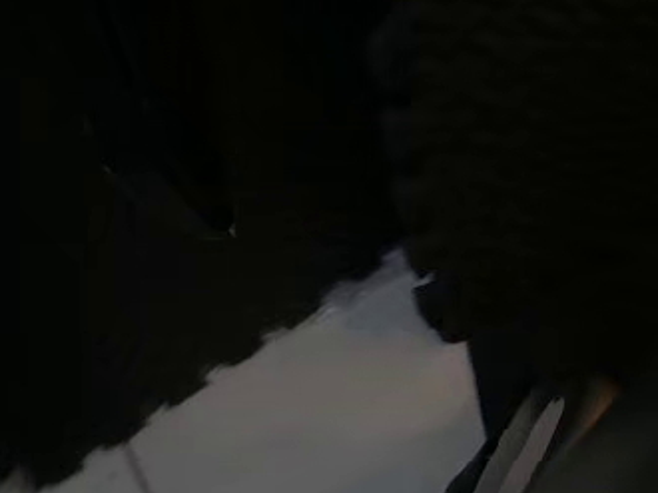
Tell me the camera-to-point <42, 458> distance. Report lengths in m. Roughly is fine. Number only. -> 0.57
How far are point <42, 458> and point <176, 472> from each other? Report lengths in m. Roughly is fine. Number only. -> 0.09
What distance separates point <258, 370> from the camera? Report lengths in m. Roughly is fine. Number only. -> 0.61
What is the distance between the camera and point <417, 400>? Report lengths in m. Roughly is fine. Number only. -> 0.60
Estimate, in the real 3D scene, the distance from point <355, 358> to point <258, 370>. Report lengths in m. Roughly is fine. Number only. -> 0.08
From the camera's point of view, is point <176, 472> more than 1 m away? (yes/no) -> no
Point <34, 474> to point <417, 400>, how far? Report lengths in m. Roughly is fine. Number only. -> 0.28
